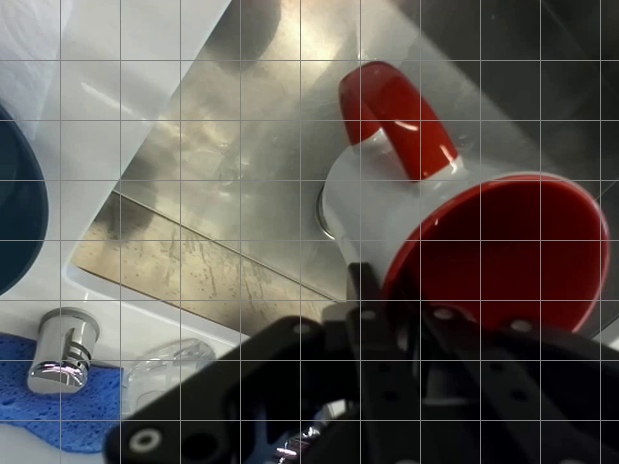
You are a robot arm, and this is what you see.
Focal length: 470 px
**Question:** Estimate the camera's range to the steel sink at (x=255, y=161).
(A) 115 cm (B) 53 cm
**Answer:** B

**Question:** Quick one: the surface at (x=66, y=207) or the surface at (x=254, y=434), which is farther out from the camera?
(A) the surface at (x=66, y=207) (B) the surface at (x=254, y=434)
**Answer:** A

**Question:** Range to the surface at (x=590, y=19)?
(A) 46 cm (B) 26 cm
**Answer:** A

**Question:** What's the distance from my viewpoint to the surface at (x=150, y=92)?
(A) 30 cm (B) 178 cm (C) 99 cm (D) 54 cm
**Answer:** A

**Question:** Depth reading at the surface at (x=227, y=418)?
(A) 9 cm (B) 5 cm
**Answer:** A

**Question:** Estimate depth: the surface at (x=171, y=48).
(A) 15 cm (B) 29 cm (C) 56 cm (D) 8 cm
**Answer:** B

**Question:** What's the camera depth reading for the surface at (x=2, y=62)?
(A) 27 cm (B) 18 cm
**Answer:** A

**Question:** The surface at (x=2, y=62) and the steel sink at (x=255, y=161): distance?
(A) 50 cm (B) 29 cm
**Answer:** B

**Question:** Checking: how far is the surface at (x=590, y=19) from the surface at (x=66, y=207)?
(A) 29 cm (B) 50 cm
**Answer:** B

